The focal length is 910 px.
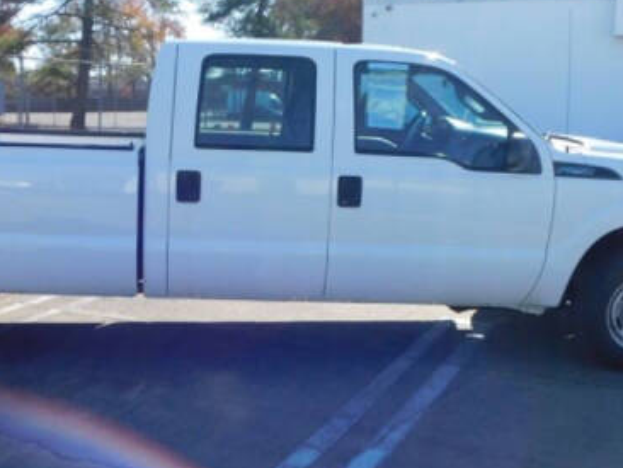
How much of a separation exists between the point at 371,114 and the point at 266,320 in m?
2.22

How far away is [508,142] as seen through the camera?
5.79 meters

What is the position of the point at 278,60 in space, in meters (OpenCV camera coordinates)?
(-0.22, -1.09, 5.74)

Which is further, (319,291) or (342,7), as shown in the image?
(342,7)

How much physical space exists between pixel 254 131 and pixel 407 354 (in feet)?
6.51

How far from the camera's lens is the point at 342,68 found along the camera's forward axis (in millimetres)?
5774

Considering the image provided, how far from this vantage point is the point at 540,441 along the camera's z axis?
4.93 meters

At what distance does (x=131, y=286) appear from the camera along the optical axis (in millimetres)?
5697

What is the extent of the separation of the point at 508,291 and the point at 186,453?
2.47 meters

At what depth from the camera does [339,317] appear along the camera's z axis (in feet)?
24.6

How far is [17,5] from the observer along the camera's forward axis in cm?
2420

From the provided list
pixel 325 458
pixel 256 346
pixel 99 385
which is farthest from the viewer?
pixel 256 346

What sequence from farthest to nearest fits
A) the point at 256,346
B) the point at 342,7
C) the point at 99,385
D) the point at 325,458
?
the point at 342,7 → the point at 256,346 → the point at 99,385 → the point at 325,458

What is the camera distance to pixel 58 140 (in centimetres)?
627

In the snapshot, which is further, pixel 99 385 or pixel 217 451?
pixel 99 385

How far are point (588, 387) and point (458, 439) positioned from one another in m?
1.36

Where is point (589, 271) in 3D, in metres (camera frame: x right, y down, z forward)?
(1.78, 0.24, 6.06)

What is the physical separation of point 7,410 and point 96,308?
260 cm

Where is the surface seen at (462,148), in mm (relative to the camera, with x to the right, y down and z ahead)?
(935, -533, 5815)

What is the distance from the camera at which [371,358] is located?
20.9ft

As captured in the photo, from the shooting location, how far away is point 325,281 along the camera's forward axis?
5784 mm

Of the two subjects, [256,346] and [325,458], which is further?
[256,346]

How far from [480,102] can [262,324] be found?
8.22 feet
